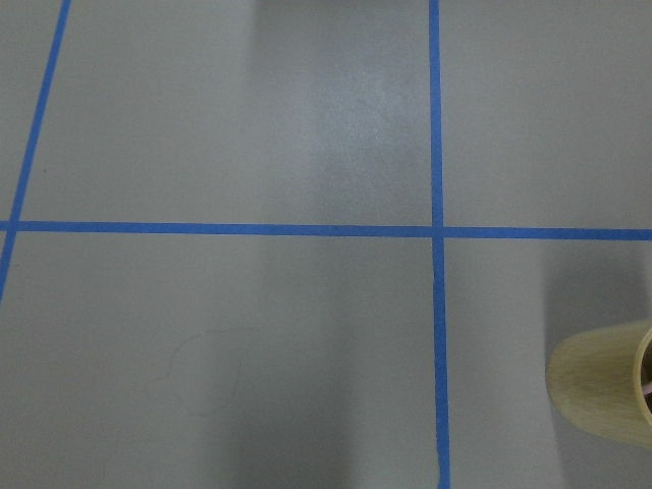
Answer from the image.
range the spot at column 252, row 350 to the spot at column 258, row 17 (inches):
13.3
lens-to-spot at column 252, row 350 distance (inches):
15.7
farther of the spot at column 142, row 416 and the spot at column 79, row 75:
spot at column 79, row 75
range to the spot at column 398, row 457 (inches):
14.5
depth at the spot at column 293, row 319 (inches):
15.9
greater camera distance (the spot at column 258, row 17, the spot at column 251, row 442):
spot at column 258, row 17
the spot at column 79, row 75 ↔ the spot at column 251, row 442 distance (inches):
15.8
